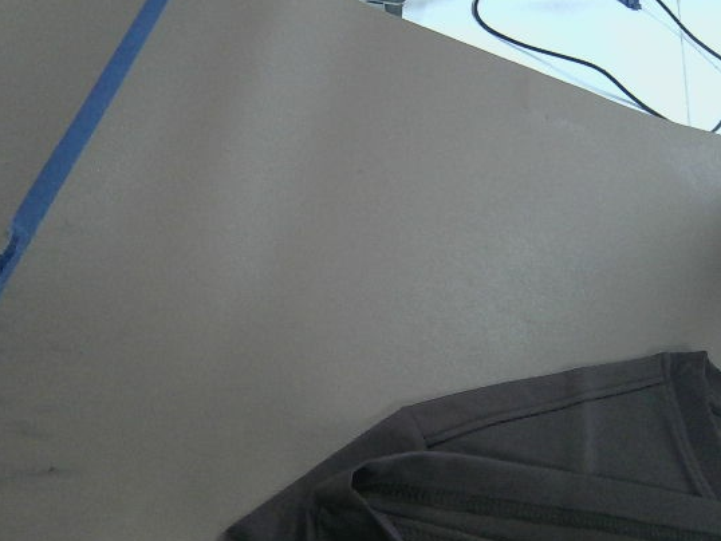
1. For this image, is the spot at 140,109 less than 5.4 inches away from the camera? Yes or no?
No.
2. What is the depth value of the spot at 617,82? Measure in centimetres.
Roughly 56.5 centimetres.
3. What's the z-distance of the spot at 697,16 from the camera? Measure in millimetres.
Roughly 653 millimetres.
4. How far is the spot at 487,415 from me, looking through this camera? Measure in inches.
Roughly 10.1 inches.
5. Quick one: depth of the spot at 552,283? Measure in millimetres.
Roughly 301 millimetres.
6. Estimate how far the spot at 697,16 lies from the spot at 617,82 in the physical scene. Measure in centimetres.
Roughly 17.6 centimetres.
